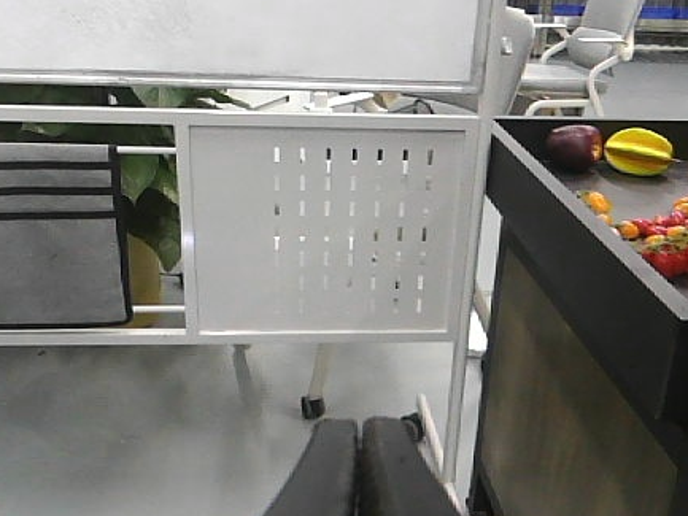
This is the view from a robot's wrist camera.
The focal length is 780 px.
deeper of the spot at pixel (382, 481) and the spot at pixel (43, 38) - the spot at pixel (43, 38)
camera range to the spot at pixel (59, 332) - 1.28 m
3D distance between the spot at pixel (43, 38) and the spot at pixel (382, 481) - 1.15 m
the spot at pixel (339, 205) compared to the spot at pixel (30, 385), nearer - the spot at pixel (339, 205)
lens-to-spot at pixel (183, 438) distance - 1.71 m
